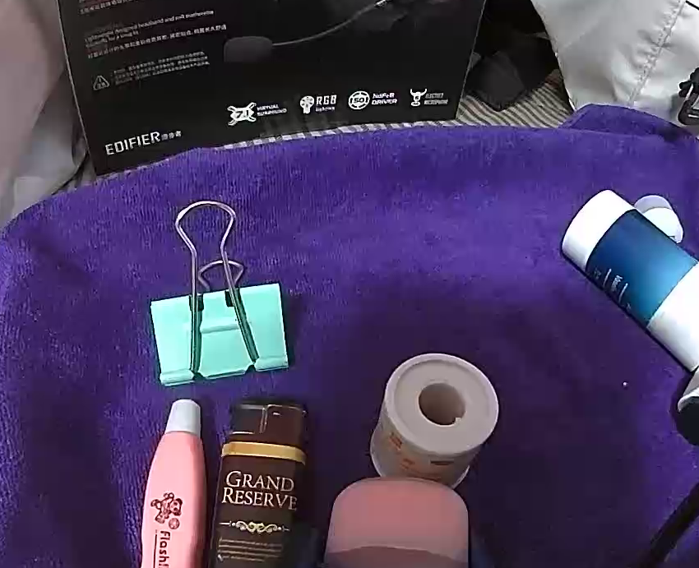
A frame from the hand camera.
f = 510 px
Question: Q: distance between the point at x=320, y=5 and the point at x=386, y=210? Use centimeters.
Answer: 11.2 centimetres

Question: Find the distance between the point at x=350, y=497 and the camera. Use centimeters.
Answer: 10.8 centimetres

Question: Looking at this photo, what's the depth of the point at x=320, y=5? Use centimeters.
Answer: 21.9 centimetres

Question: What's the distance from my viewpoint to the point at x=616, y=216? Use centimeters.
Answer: 17.8 centimetres

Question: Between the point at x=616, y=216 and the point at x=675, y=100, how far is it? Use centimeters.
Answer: 12.0 centimetres

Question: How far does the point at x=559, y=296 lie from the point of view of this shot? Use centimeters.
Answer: 18.9 centimetres

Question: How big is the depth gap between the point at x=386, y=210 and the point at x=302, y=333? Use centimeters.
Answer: 4.0 centimetres

